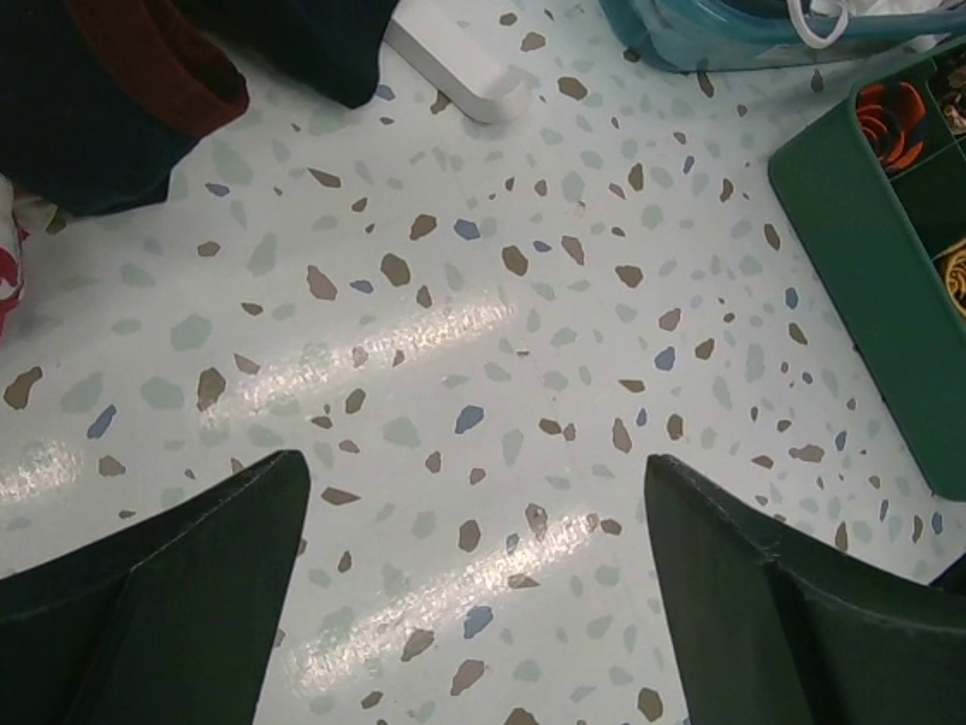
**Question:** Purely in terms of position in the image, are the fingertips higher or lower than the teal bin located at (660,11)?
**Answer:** In the image, the fingertips appear lower than the teal bin located at (660,11).

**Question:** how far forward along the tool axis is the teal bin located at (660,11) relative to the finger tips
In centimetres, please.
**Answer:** That'd be 34.1 cm.

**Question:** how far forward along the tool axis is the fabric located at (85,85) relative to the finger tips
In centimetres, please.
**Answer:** That'd be 10.5 cm.

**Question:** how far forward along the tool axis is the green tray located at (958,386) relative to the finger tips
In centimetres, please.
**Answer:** That'd be 18.6 cm.

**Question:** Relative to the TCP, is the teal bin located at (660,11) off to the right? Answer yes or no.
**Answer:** yes

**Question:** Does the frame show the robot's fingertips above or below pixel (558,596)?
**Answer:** The robot's fingertips appear above pixel (558,596) in the frame.

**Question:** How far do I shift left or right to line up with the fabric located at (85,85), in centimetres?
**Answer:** For the fabric located at (85,85): 11.4 cm left.

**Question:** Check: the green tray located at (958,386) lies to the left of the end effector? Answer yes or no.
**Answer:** no

